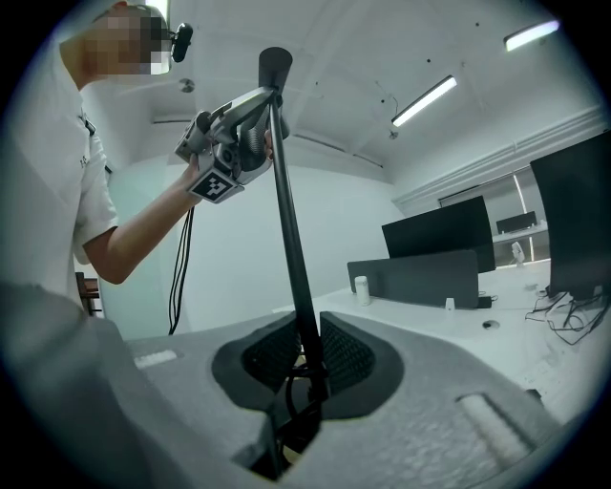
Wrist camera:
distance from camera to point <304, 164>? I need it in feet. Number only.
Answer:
7.4
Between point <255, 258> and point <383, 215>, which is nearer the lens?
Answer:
point <255, 258>
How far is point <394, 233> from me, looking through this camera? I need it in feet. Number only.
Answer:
2.8
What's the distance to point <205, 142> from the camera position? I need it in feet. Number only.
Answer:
0.6
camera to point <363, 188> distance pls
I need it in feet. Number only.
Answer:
8.8
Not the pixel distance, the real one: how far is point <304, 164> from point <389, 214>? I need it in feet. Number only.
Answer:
6.8
